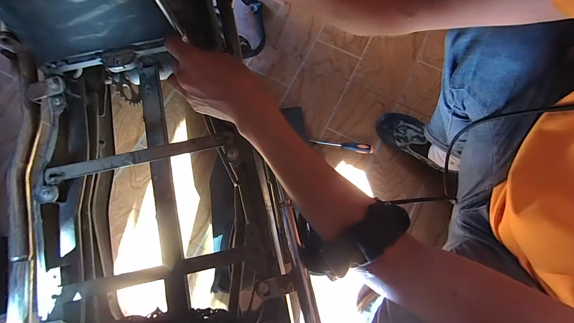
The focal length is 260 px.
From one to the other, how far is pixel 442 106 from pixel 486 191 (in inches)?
6.97

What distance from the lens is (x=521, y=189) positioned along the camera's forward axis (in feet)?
0.96

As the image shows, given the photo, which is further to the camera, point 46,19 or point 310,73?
point 310,73

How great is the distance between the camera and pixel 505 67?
0.982 ft

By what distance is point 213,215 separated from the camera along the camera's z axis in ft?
2.21

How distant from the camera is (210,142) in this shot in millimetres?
362

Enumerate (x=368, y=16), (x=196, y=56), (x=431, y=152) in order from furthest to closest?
(x=431, y=152) → (x=196, y=56) → (x=368, y=16)

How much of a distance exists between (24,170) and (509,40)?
64.5 cm

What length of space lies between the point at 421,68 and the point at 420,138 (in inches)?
10.44

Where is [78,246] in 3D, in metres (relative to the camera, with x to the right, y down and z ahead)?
(-0.306, 0.124, 0.375)

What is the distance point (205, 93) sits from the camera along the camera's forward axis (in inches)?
11.74

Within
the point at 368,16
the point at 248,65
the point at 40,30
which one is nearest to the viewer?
the point at 368,16

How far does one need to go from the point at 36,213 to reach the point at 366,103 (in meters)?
0.74

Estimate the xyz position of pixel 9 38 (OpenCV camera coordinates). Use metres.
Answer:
(-0.403, -0.179, 0.371)

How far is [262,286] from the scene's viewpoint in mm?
331

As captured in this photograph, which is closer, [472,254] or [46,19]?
[46,19]

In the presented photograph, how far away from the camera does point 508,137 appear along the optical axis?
1.195ft

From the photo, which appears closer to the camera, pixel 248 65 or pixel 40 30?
pixel 40 30

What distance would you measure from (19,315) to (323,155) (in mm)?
629

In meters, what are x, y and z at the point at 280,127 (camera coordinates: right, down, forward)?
(-0.007, -0.040, 0.299)

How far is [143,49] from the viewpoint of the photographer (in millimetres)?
361

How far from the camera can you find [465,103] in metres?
0.37

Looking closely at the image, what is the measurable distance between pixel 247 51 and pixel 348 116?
346 mm
